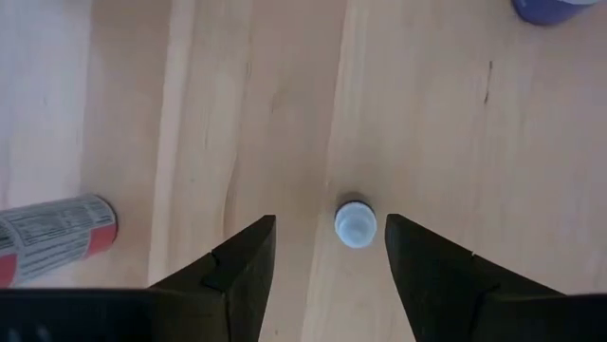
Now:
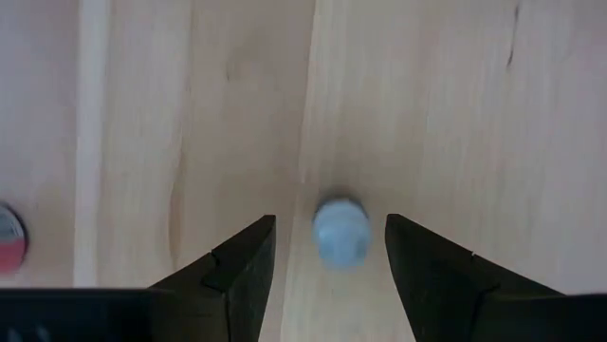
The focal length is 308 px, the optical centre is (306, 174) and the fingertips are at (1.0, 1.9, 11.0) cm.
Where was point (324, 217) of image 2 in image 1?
[343, 213]
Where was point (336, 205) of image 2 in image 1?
[351, 205]
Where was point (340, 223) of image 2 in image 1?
[354, 219]
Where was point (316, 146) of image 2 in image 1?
[337, 160]
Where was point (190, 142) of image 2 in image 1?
[242, 156]
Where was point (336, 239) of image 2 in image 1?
[352, 231]
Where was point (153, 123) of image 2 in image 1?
[215, 141]
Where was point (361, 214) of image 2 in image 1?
[370, 212]
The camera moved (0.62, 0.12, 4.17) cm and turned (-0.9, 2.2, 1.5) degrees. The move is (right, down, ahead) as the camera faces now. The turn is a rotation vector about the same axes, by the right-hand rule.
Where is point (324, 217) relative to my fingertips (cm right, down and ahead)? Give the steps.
Match in image 1: (343, 213)
Lens distortion: small, but the parallax is too slight for a reliable depth
Depth ≈ 9.8 cm
Right of the camera = (x - centre x) × depth / focal length = (324 - 306) × 9.8 / 308 = 0.6 cm
Down from the camera = (y - centre y) × depth / focal length = (217 - 174) × 9.8 / 308 = 1.4 cm
Offset = (right, down, depth) - fingertips = (0.6, 1.4, 9.8) - (1.0, 1.9, 11.0) = (-0.4, -0.5, -1.2) cm
Would the fingertips close on that exact spot? yes
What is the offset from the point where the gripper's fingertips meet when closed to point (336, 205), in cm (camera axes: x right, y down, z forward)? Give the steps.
Match in image 1: (351, 205)
Lens distortion: small
With the camera's turn undone = (351, 205) rotated by (0.9, -2.2, -1.5) degrees = (340, 199)
Shift in y = 199 - 205 = -6 px, too small to triangulate
Depth ≈ 10.0 cm
Right of the camera = (x - centre x) × depth / focal length = (336 - 306) × 10.0 / 308 = 1.0 cm
Down from the camera = (y - centre y) × depth / focal length = (205 - 174) × 10.0 / 308 = 1.0 cm
Offset = (right, down, depth) - fingertips = (1.0, 1.0, 10.0) - (1.0, 1.9, 11.0) = (0.0, -0.9, -1.0) cm
Would the fingertips close on that exact spot? maybe
